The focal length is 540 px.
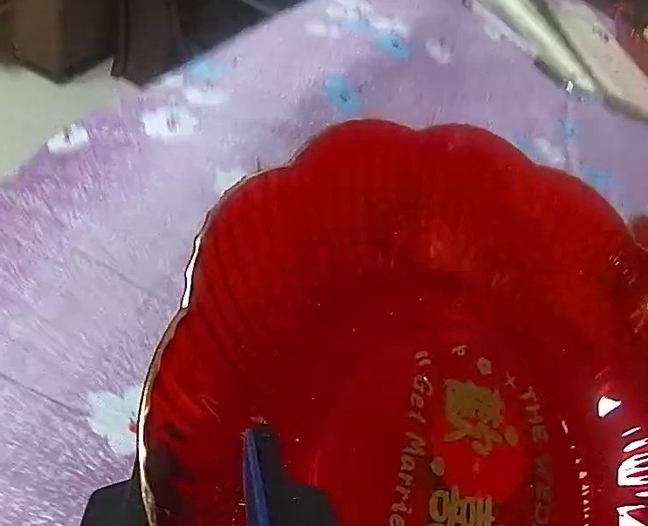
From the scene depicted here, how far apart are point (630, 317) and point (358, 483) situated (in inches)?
4.70

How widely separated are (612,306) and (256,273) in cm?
13.2

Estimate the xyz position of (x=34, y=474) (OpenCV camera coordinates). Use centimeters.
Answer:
(-6.9, 5.2, 11.0)

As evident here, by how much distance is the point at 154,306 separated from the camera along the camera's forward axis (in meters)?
0.152

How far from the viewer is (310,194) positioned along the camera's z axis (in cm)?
14.2

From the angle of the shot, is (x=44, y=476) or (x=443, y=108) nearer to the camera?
(x=44, y=476)

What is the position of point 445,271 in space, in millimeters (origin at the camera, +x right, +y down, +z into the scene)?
(39, 2, 171)

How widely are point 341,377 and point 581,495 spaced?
9.6cm

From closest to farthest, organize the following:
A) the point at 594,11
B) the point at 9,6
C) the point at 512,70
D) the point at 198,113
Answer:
the point at 198,113
the point at 512,70
the point at 594,11
the point at 9,6

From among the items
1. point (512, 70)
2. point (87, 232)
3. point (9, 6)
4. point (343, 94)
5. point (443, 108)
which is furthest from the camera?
point (9, 6)

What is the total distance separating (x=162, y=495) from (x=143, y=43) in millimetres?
1414

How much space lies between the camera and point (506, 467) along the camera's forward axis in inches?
5.81

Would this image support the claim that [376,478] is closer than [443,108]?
Yes

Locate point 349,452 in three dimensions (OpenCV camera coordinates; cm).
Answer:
(0.8, 4.7, 13.0)

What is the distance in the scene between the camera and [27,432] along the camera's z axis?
0.116 metres

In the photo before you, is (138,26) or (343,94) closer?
(343,94)

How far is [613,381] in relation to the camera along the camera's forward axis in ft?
0.560

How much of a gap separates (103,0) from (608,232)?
1395 mm

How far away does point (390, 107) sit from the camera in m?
0.266

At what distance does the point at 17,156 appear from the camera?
111.0cm

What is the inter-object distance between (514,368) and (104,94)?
1415mm

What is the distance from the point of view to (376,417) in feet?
0.454

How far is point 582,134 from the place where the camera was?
35.1 centimetres
